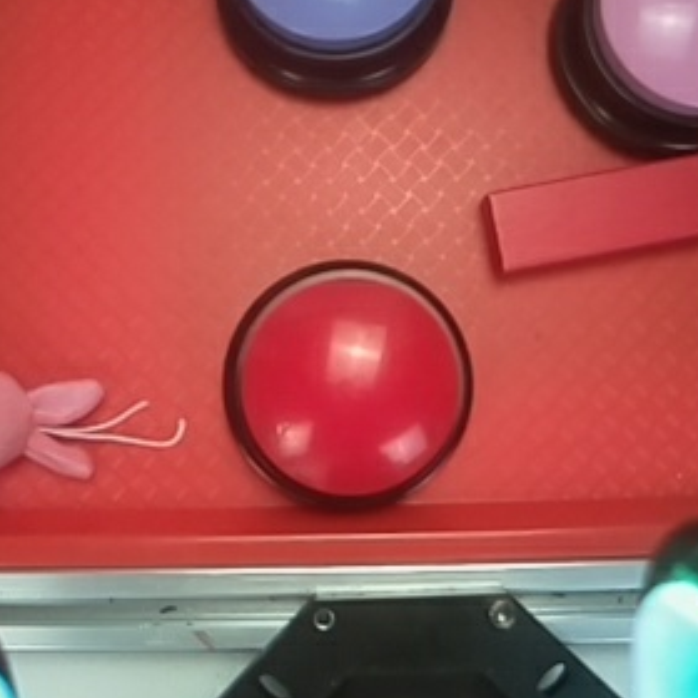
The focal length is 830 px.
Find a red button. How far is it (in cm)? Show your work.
Pixel: (345, 372)
Endpoints: (225, 386), (469, 386)
Size in pixels = 469 - 225 = 244 px
True size ≈ 8.1 cm
Distance from the camera = focal length * true size / size in pixels = 830 * 8.1 / 244 = 27.6 cm
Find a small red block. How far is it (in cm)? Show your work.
Pixel: (616, 215)
Endpoints: (608, 173), (622, 251)
Size in pixels = sqrt((622 - 608)^2 + (251 - 173)^2) = 79 px
True size ≈ 2.9 cm
Distance from the camera = focal length * true size / size in pixels = 830 * 2.9 / 79 = 30.5 cm
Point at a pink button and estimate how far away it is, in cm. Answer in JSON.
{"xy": [691, 16], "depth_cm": 27.6}
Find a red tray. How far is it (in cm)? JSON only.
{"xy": [28, 125], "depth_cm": 30.7}
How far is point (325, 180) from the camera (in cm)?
30.6
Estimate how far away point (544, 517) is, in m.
0.293
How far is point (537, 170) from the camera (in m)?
0.306
